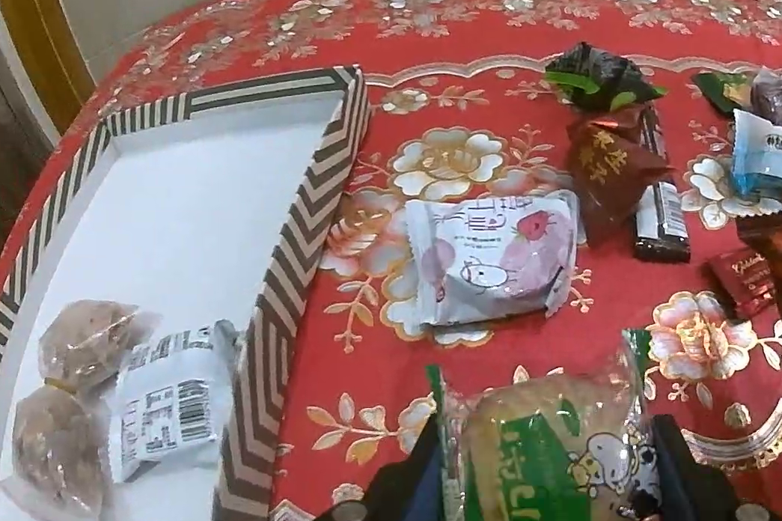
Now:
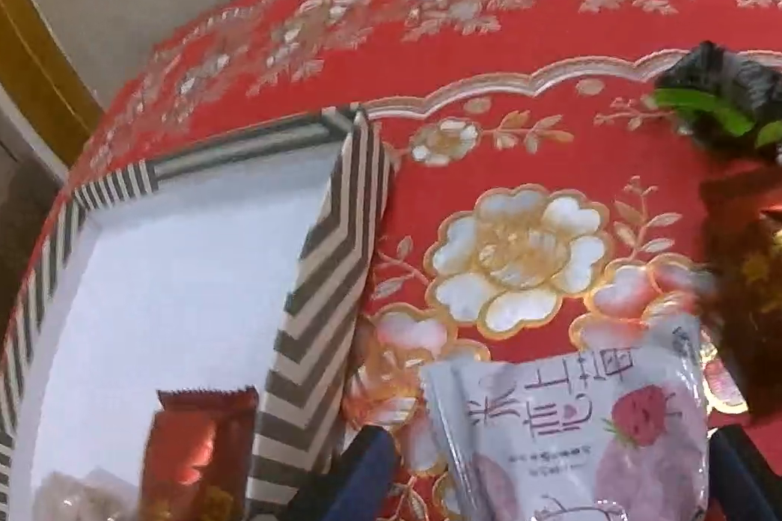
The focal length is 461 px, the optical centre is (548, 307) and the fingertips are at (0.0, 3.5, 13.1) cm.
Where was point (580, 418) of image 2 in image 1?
[498, 225]
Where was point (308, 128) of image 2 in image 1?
[320, 79]
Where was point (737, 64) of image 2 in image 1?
[597, 54]
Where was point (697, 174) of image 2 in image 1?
[569, 124]
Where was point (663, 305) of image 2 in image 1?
[537, 189]
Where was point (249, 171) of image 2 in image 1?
[268, 107]
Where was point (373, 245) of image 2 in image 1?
[355, 155]
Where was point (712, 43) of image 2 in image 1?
[585, 43]
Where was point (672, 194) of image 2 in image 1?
[549, 134]
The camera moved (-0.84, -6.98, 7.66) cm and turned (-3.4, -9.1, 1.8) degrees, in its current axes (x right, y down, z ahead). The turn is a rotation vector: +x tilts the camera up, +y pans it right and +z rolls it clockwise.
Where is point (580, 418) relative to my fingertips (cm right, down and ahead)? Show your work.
Match in image 1: (498, 225)
Lens distortion: small
Without the rotation = (498, 225) rotated by (3.4, 9.1, -1.8) degrees = (568, 197)
Shift in y = 197 - 418 = -221 px
Pixels from centre = 197 - 307 = -110 px
Depth = (focal length · move down - pixels from centre · move ahead) / shift = (461 · (-6.98) - (-110) · 7.66) / (-221) = (-3217.78 - (-842.6)) / (-221) = -2375.18 / (-221) = 10.7 cm
Right of the camera = (x - centre x) · depth / focal length = (580 - 548) · 10.7 / 461 = 0.7 cm
Down from the camera = (y - centre y) · depth / focal length = (418 - 307) · 10.7 / 461 = 2.6 cm
From the fingertips = (right, down, depth) - fingertips = (0.7, 2.6, 10.7) - (0.0, 3.5, 13.1) = (0.7, -0.9, -2.4) cm
Would the fingertips close on that exact spot? maybe
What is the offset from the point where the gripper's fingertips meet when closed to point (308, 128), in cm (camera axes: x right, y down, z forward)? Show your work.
Match in image 1: (320, 79)
Lens distortion: too large to triangulate
Estimated depth ≈ 13.8 cm
Right of the camera ≈ -8.5 cm
Down from the camera ≈ -6.3 cm
From the fingertips = (right, down, depth) - fingertips = (-8.5, -6.3, 13.8) - (0.0, 3.5, 13.1) = (-8.5, -9.8, 0.7) cm
Would the fingertips close on that exact spot? no
